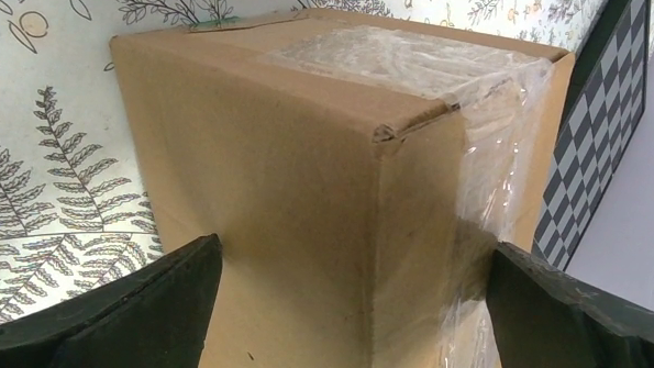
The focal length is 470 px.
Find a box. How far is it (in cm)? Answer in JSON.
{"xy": [317, 155], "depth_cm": 9.7}
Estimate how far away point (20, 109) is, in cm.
14.4
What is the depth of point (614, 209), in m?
0.72
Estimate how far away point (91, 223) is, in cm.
17.3
